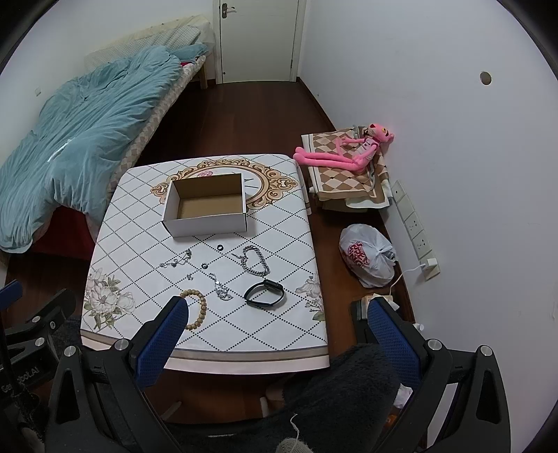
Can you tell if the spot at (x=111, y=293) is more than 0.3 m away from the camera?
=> yes
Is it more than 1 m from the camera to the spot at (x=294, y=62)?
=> yes
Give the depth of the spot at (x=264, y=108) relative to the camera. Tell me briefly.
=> Around 1.65 m.
